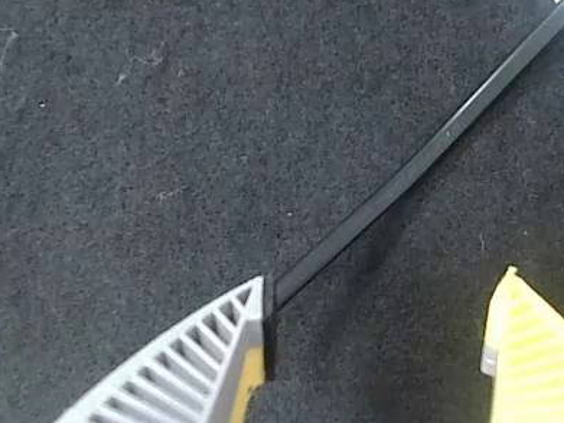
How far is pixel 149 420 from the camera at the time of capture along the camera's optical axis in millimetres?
90

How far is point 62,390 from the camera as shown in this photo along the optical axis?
6.45 inches

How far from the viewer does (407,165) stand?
0.517 feet

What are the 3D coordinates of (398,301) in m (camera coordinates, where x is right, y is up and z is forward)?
(0.027, -0.021, 0.153)

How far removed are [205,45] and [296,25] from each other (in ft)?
0.081

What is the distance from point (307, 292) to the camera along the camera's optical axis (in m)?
0.157

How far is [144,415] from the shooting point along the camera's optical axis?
0.091 meters

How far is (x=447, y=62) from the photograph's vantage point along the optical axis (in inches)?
6.32

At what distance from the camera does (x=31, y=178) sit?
0.176 meters

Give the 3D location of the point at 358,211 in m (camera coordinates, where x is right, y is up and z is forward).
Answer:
(0.018, 0.000, 0.158)

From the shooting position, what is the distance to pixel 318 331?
0.508 ft

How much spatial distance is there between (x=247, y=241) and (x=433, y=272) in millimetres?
45

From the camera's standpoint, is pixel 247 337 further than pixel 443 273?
No

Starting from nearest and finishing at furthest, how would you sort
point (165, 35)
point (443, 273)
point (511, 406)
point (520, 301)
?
1. point (511, 406)
2. point (520, 301)
3. point (443, 273)
4. point (165, 35)

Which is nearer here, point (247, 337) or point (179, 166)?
point (247, 337)

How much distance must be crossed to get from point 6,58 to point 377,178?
10.8 cm

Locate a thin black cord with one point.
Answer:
(434,139)

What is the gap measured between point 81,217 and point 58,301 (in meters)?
0.022
